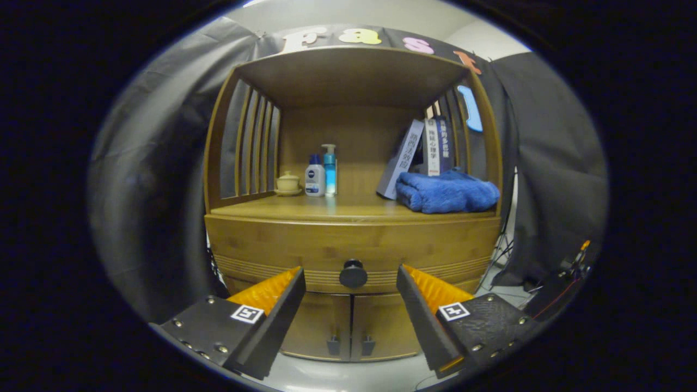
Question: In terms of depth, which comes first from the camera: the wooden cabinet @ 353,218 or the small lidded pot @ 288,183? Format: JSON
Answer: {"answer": "wooden cabinet"}

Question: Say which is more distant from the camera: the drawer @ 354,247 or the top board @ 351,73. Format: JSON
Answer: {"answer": "top board"}

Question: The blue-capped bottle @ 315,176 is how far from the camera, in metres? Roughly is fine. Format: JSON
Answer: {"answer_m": 0.51}

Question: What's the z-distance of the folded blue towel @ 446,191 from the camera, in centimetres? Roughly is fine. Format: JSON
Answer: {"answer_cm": 25}

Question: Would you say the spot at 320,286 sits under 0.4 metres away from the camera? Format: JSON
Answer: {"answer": true}

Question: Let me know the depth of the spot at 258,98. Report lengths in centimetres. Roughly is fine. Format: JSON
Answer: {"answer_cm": 37}

